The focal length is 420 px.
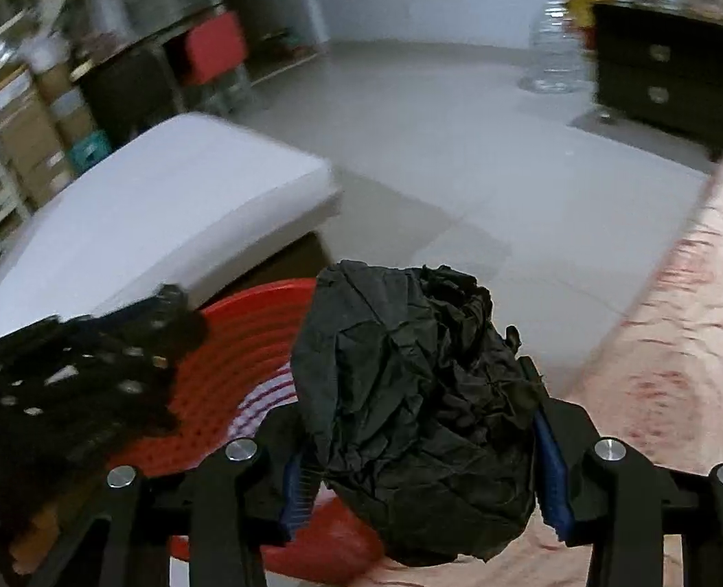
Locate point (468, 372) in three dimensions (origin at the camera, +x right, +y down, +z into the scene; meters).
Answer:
(0.023, 0.017, 0.088)

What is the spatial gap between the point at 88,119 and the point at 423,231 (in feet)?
6.66

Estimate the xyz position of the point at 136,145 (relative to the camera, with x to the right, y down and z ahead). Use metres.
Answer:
(-0.581, -0.356, 0.917)

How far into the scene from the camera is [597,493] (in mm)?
63

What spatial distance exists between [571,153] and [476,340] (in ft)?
4.23

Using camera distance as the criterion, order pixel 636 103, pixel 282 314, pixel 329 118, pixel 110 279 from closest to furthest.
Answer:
pixel 282 314
pixel 110 279
pixel 636 103
pixel 329 118

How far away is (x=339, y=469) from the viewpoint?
84mm

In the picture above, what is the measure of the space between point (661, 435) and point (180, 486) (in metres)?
0.25

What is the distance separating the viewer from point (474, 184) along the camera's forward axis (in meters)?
1.17

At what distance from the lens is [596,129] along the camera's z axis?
3.918ft

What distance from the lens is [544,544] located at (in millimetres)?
185

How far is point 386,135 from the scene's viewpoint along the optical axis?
1.58 metres

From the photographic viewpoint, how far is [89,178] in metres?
0.88

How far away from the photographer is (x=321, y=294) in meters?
0.09

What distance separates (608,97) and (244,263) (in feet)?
4.15

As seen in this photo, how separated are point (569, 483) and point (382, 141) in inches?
63.51

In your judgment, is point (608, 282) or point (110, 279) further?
point (608, 282)

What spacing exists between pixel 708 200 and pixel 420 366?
0.42 metres

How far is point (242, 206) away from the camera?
0.51 meters

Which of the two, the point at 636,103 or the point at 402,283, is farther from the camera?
the point at 636,103

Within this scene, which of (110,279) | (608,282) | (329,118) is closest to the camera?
(110,279)

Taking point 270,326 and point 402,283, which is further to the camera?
point 270,326

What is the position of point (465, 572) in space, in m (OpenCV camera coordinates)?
(0.050, 0.153, 0.188)
